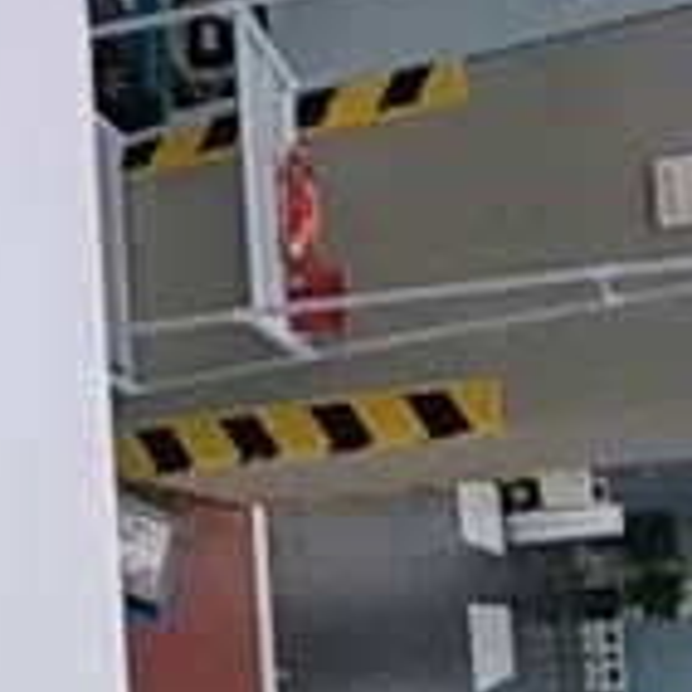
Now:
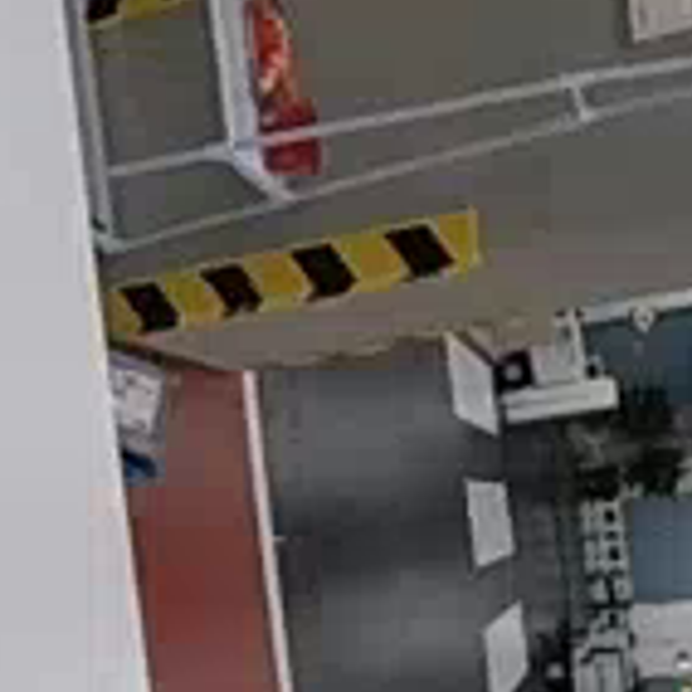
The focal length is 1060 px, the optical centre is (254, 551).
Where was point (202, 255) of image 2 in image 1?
[219, 403]
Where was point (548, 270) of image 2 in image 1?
[566, 437]
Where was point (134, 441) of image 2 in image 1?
[139, 587]
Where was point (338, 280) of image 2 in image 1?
[355, 436]
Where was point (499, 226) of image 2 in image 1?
[519, 399]
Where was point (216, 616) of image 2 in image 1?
out of view
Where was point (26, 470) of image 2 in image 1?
out of view
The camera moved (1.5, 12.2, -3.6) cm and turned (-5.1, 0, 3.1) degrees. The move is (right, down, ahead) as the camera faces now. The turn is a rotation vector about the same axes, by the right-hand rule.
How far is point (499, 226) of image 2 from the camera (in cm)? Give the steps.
In image 1: (519, 399)
Lens distortion: small
Without the rotation = (519, 399) rotated by (5.1, 0, -3.1) degrees = (512, 287)
Shift in y = 287 - 226 = 61 px
Pixels from centre = 287 - 551 = -264 px
Depth = (focal length · move down - pixels from centre · move ahead) / shift = (1060 · 12.2 - (-264) · (-3.6)) / 61 = (12932 - 950.4) / 61 = 11981.6 / 61 = 196.4 cm
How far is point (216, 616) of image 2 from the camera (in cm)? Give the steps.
In image 1: out of view, so can't triangulate
Depth ≈ 296.9 cm
